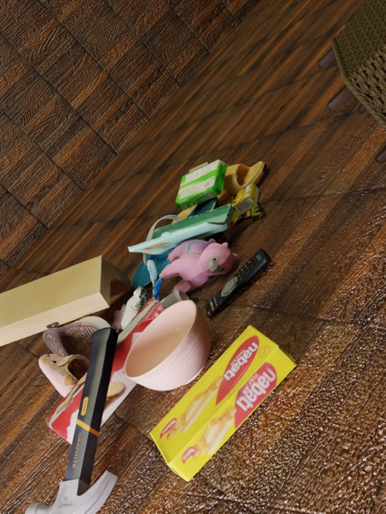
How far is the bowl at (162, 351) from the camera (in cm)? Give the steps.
Opposite edges: (137, 384), (205, 316)
Actual size across the view ≈ 14.5 cm
Size in pixels = √((205 − 137)² + (384 − 316)²) = 96 px
Focal length ≈ 660 px
Depth = focal length × actual size / size in pixels = 660 × 14.5 / 96 = 99.7 cm
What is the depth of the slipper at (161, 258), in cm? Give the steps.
Opposite edges: (212, 199), (136, 287)
Actual size across the view ≈ 25.2 cm
Size in pixels = √((212 − 136)² + (287 − 199)²) = 116 px
Depth = focal length × actual size / size in pixels = 660 × 25.2 / 116 = 143.4 cm
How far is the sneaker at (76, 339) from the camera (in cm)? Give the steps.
Opposite edges: (46, 346), (110, 326)
Actual size across the view ≈ 14.1 cm
Size in pixels = √((110 − 46)² + (346 − 326)²) = 67 px
Depth = focal length × actual size / size in pixels = 660 × 14.1 / 67 = 138.9 cm
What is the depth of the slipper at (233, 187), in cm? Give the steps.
Opposite edges: (178, 213), (261, 213)
Actual size across the view ≈ 18.5 cm
Size in pixels = 261 − 178 = 83 px
Depth = focal length × actual size / size in pixels = 660 × 18.5 / 83 = 147.1 cm
